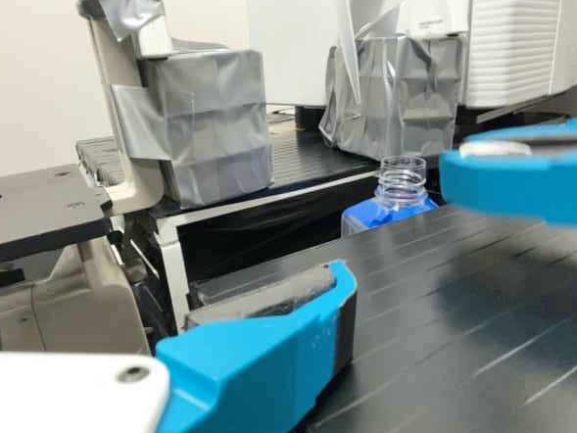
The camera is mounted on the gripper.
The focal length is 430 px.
Relative to the camera, the point at 504,241 sits at a depth of 25.0cm.
The real-world distance between the point at 206,181 and the point at 504,241 is approximately 21.4cm.
In this photo, of the point at 243,186 and the point at 460,360, the more distant one is the point at 243,186.
